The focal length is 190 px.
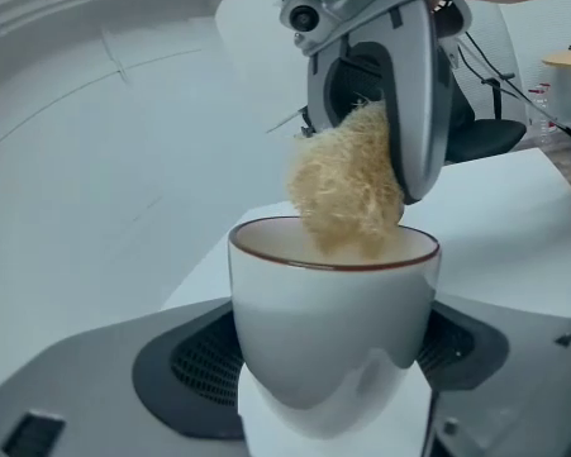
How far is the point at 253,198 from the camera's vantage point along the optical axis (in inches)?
70.42

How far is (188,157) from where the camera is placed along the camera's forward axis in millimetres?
1406

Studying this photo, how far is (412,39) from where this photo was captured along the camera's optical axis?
49 millimetres

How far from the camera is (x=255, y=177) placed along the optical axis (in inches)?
70.87

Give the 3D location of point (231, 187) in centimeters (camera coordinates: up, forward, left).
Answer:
(34.3, 164.5, 47.9)

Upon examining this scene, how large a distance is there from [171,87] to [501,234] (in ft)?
6.618

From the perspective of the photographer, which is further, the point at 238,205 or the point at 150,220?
the point at 238,205

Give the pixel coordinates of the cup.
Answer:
(334, 317)

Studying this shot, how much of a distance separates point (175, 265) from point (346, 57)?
1576 mm

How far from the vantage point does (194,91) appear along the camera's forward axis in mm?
1382

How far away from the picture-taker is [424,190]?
0.080 meters

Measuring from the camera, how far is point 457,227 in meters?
0.194

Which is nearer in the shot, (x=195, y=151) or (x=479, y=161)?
(x=479, y=161)

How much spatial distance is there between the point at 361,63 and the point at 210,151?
1.673 meters

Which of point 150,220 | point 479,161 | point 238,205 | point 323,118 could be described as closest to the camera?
point 323,118

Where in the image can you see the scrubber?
(347, 185)

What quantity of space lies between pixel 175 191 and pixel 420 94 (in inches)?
62.45

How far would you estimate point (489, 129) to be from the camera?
630mm

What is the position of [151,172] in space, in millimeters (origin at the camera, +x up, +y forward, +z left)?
(365, 1244, 978)
